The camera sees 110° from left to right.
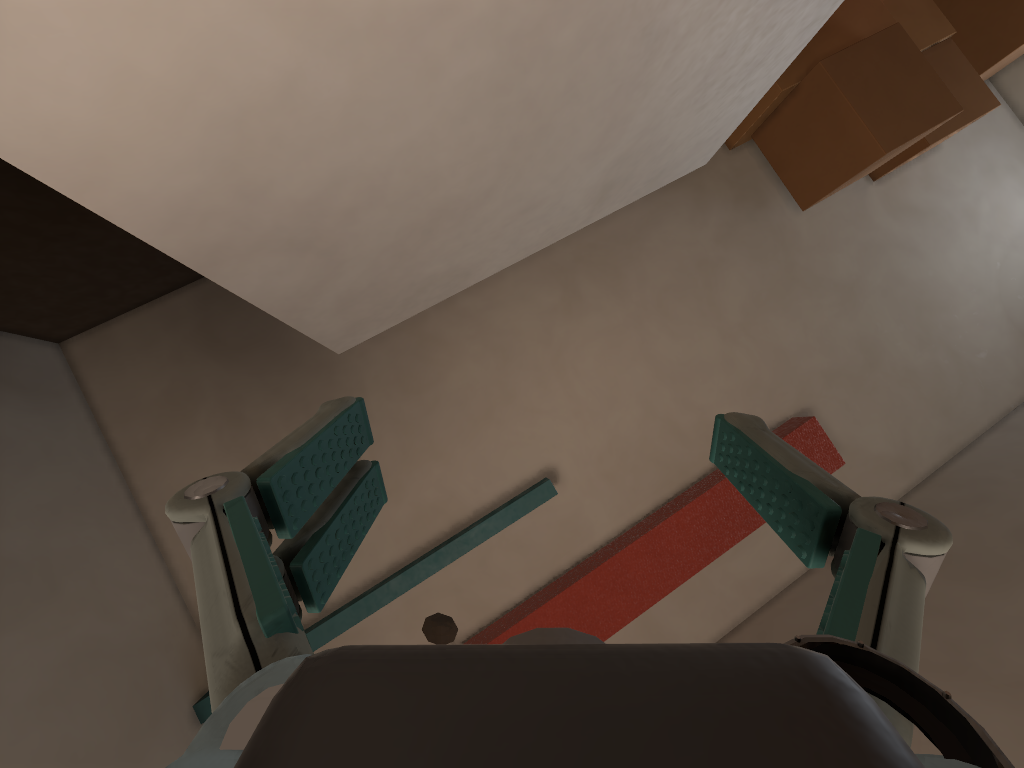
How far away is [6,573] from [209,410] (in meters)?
0.69

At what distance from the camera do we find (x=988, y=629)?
113.2cm

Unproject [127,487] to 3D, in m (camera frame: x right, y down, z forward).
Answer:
(-1.575, 0.424, 1.476)

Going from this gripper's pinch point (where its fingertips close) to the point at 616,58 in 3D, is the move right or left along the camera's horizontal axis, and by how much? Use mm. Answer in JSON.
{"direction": "right", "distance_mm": 197}

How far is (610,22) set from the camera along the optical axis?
628 millimetres

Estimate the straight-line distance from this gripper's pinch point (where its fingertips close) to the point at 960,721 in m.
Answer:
0.10

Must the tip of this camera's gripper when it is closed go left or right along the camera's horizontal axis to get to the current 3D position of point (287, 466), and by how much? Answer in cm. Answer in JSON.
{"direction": "left", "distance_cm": 6.5}

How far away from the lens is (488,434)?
1.65 meters

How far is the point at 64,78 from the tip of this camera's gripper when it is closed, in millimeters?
588

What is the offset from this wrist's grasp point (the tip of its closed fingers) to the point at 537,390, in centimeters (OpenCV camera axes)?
(11.0, 0.9, 156.7)

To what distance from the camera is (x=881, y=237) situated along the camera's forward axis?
2002 mm

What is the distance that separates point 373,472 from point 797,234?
2567mm

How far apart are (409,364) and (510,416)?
1.718 ft

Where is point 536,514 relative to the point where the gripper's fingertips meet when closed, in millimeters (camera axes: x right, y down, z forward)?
(100, 565, 1488)

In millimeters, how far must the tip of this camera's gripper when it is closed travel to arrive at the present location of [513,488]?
1560

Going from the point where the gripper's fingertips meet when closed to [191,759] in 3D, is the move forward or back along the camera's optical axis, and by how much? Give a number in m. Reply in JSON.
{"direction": "back", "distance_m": 0.096}

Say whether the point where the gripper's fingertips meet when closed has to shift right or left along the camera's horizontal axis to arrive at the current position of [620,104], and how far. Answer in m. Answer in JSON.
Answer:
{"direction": "right", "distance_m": 0.247}

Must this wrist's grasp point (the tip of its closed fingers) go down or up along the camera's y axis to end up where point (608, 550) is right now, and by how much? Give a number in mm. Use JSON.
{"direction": "down", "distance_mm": 692}

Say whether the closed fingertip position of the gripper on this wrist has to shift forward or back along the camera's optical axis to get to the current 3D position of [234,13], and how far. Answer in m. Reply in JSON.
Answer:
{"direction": "forward", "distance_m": 0.240}

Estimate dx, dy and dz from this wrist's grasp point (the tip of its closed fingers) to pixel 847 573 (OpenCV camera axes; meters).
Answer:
(0.050, 0.012, -0.067)
